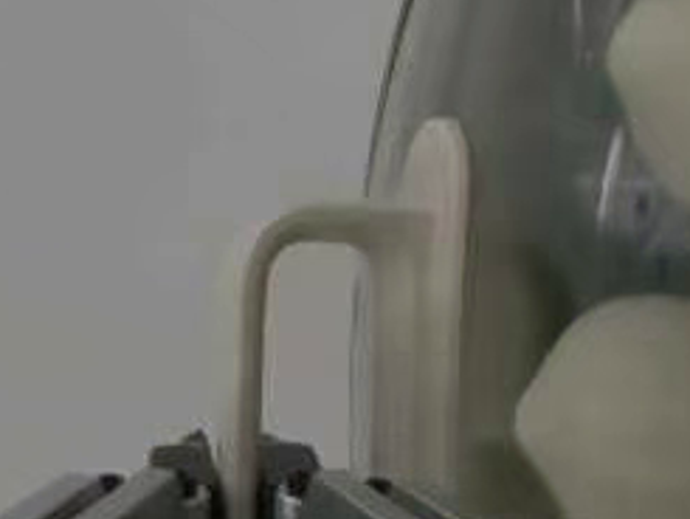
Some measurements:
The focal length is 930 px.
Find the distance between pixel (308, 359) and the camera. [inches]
~20.0 in.
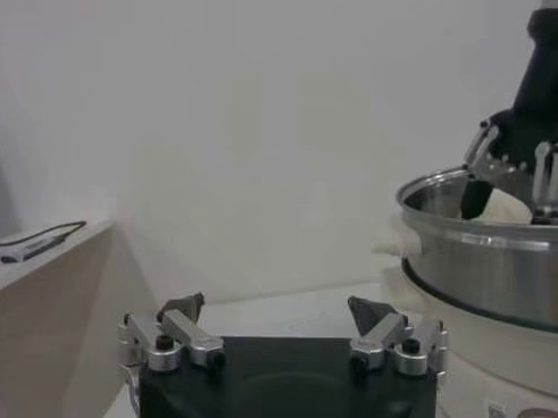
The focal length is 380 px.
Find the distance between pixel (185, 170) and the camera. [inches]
~26.5 in.
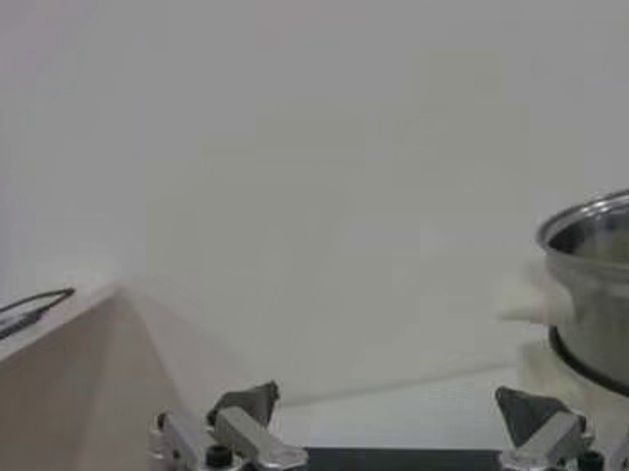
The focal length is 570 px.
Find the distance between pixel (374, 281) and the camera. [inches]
~26.7 in.
